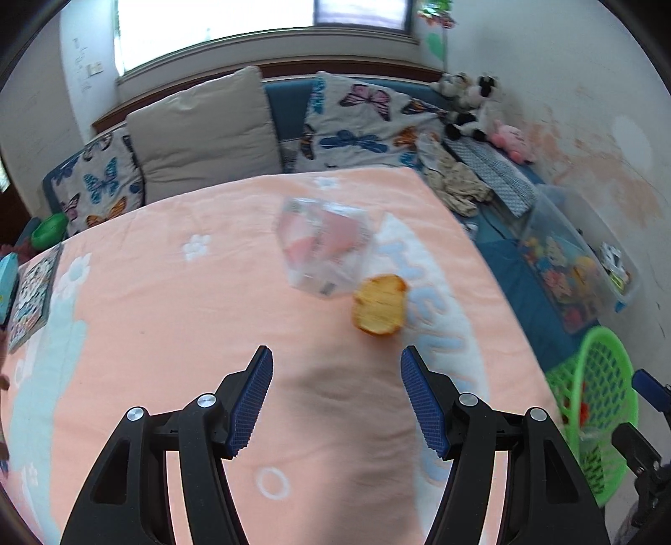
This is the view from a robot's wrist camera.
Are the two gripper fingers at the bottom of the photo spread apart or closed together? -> spread apart
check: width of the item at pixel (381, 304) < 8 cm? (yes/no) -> Yes.
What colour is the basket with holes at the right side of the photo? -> bright green
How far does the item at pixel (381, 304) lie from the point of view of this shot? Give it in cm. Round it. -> 23
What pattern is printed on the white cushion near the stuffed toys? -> It has a pattern of butterflies in different colours.
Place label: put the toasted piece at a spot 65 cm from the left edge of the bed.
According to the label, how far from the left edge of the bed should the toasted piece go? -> 65 cm
